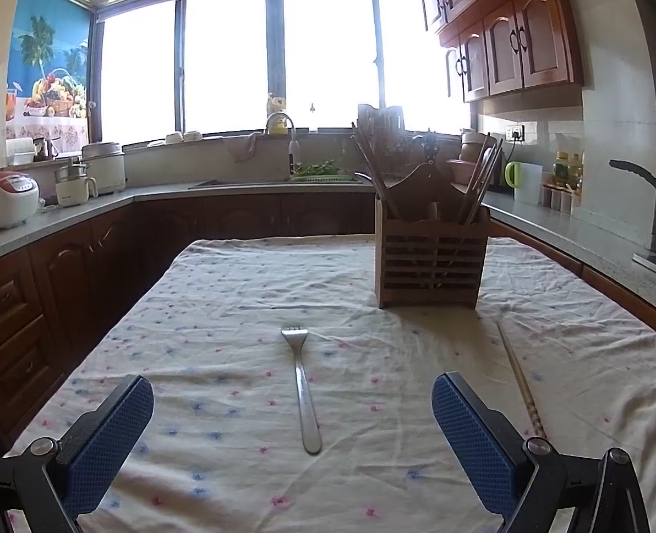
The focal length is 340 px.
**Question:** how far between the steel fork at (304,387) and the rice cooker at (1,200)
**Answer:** The distance is about 48.0 in.

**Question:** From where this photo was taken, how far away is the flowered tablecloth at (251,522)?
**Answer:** Estimated at 6.1 in.

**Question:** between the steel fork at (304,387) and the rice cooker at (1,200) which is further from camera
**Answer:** The rice cooker, I'd say.

